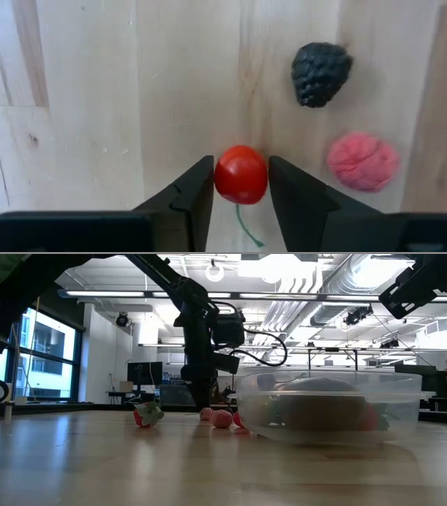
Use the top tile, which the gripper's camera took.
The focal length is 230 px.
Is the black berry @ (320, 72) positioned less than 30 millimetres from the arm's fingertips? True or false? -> False
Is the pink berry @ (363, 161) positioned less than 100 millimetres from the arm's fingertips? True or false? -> True
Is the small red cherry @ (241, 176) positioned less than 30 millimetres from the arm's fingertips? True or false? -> True
